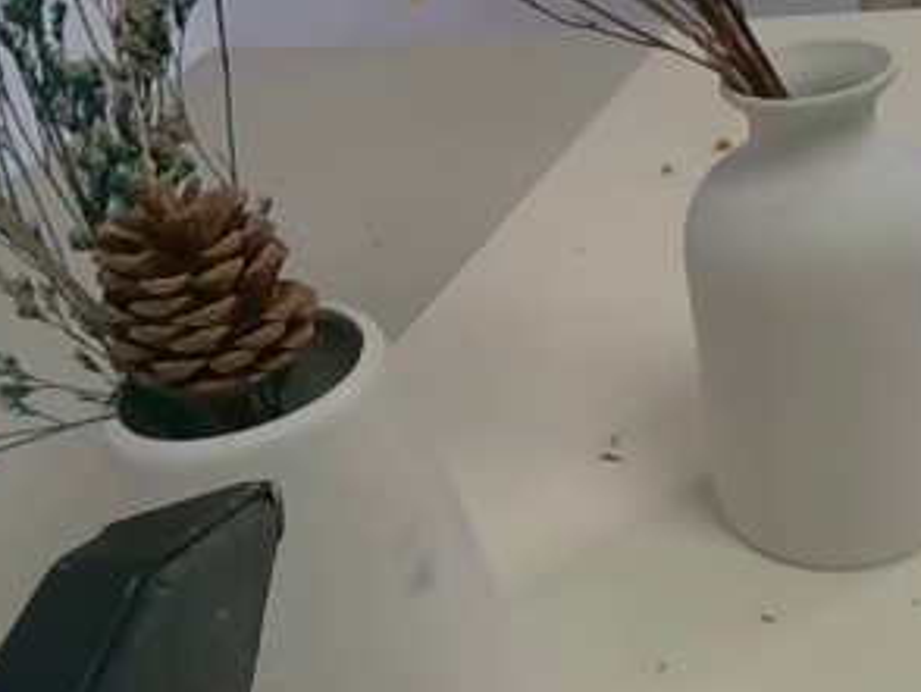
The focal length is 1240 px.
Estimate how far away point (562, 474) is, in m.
0.426
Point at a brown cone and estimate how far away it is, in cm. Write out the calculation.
Pixel: (208, 320)
Edge pixels: (145, 188), (245, 389)
Size in the image = √((245 − 145)² + (389 − 188)²) = 225 px
Physical size ≈ 3.8 cm
Distance from the camera = focal length × physical size ÷ size in the image = 1240 × 3.8 ÷ 225 = 20.9 cm
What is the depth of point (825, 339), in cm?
31.7
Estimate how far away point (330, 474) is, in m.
0.216
